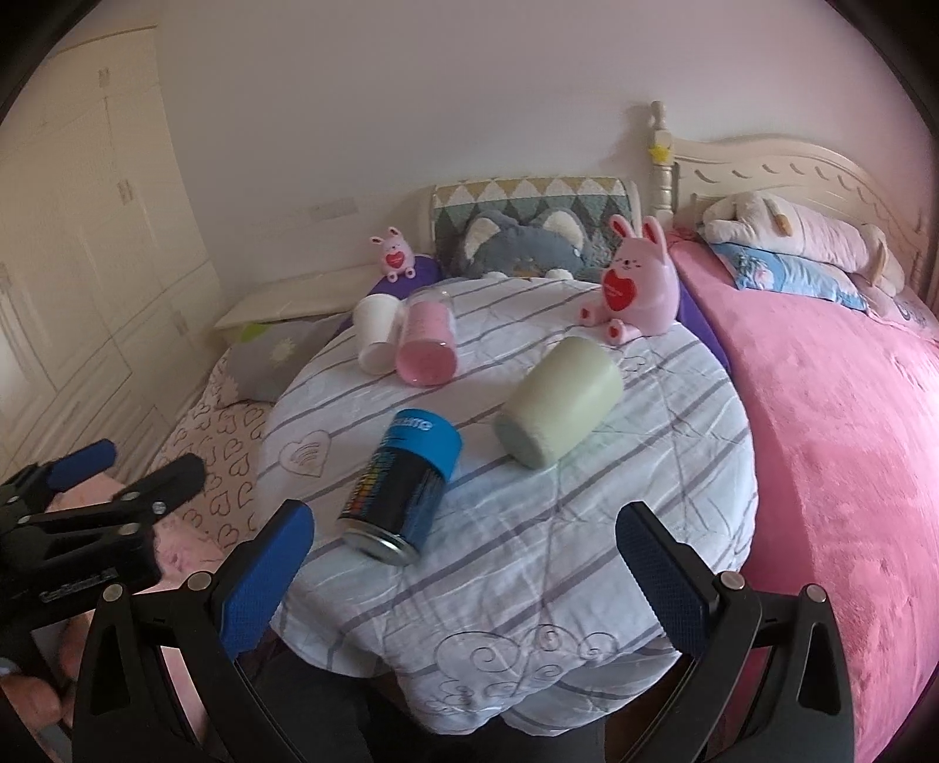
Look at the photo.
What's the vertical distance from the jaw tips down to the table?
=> 13cm
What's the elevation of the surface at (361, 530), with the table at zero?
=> 5cm
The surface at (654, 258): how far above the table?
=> 10cm
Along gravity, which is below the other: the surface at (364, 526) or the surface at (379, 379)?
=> The surface at (379, 379)
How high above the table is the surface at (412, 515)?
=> 4cm
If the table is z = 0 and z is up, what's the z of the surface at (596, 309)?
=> 2cm
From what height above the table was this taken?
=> 25cm
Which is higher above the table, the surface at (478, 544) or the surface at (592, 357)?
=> The surface at (592, 357)
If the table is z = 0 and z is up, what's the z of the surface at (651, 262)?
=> 9cm
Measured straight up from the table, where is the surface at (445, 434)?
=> 5cm
